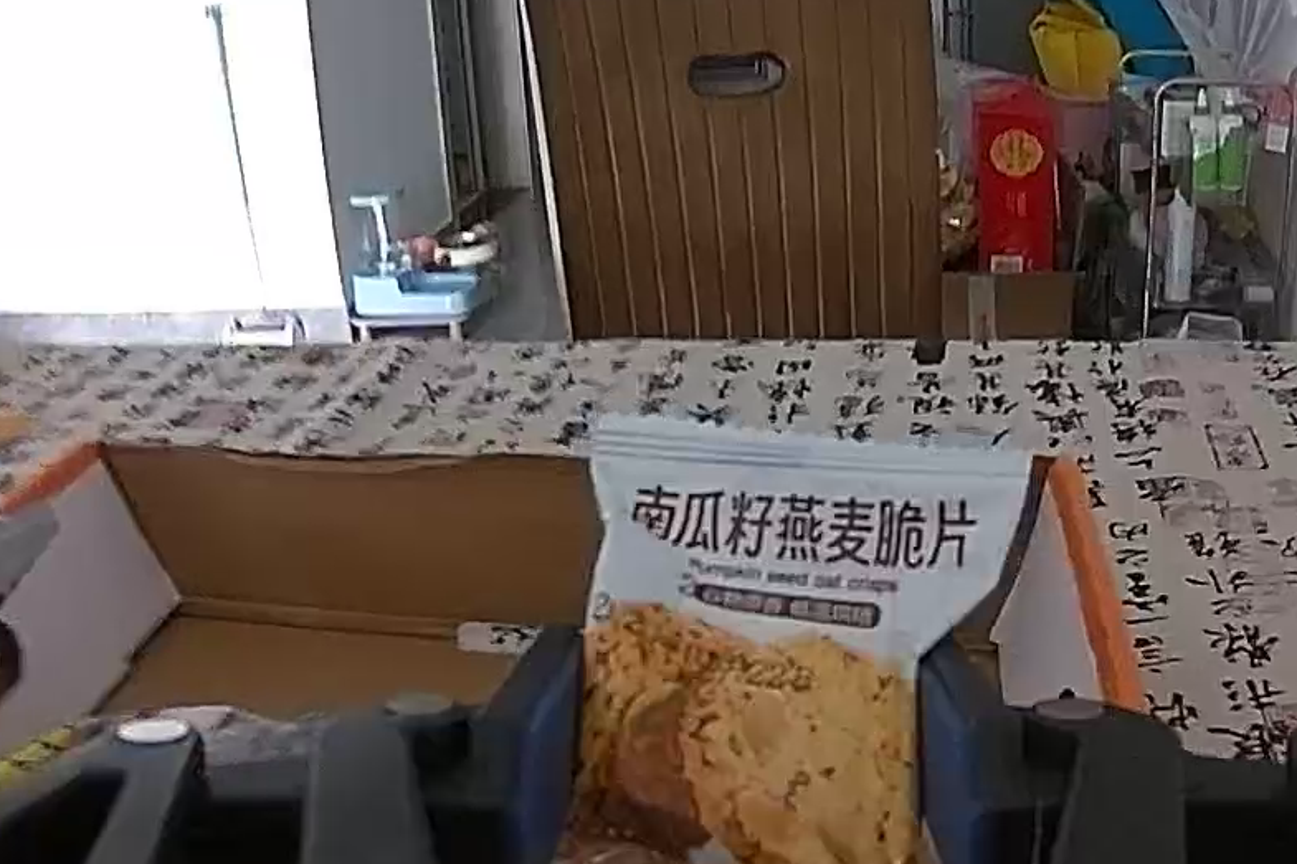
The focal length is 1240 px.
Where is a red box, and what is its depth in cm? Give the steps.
Location: (1011, 116)
Edges: (1014, 83), (1014, 271)
Apparent span = 271 - 83 = 188 px
Physical span ≈ 29.2 cm
Distance = focal length · physical span / apparent span = 1240 · 29.2 / 188 = 192.6 cm
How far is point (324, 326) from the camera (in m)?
2.836
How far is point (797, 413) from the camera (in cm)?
56.1
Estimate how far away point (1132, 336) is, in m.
2.001
